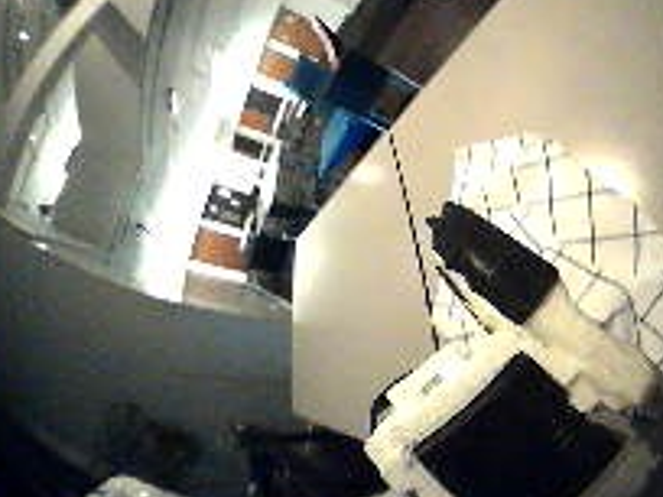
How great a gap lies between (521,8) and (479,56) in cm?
16.2

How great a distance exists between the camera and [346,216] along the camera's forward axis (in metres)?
0.883

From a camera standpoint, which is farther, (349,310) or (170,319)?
(170,319)

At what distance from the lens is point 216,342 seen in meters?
1.894

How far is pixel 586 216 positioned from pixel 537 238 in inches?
2.97

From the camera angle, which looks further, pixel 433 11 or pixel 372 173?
pixel 433 11

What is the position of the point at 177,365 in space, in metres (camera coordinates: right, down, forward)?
(-1.199, 0.964, 1.716)

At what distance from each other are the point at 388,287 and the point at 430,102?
0.499m

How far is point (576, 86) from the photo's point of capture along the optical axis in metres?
0.196

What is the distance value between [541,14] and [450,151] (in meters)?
0.369

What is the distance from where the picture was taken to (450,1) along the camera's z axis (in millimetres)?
1456

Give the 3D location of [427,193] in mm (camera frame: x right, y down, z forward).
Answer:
(214, -118, 512)

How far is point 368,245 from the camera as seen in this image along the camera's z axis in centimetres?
69.8

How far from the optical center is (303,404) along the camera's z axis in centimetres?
90.3

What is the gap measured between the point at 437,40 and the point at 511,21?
2.091 meters

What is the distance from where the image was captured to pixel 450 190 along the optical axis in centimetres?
44.5

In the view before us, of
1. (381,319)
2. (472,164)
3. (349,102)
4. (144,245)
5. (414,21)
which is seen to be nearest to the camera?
(472,164)

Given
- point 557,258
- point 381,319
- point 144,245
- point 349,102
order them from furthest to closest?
point 144,245
point 349,102
point 381,319
point 557,258

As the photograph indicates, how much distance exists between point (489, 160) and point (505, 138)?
0.053 meters

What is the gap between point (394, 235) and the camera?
0.589 metres

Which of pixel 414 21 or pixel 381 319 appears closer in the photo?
pixel 381 319

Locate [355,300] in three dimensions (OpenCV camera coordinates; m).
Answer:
(0.066, 0.149, 0.707)

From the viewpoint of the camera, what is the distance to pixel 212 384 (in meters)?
1.805
